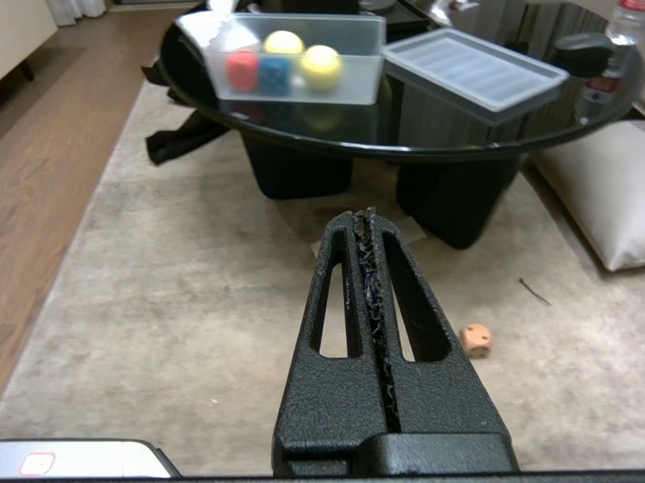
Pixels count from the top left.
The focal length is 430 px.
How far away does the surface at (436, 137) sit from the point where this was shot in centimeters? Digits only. 58.6
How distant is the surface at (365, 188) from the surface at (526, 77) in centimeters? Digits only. 52.9
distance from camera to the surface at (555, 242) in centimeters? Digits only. 102.3
